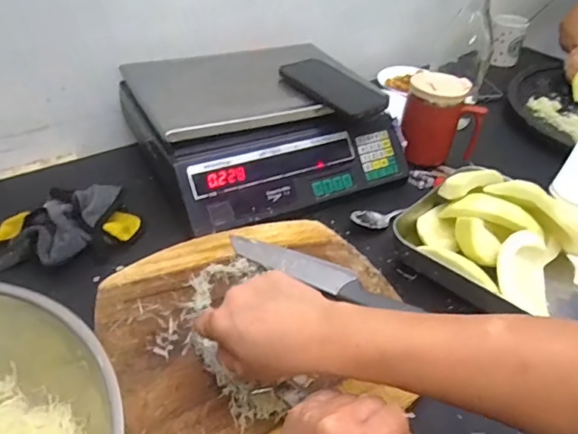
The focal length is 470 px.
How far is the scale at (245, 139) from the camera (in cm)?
71.5
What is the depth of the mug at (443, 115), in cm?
73.9
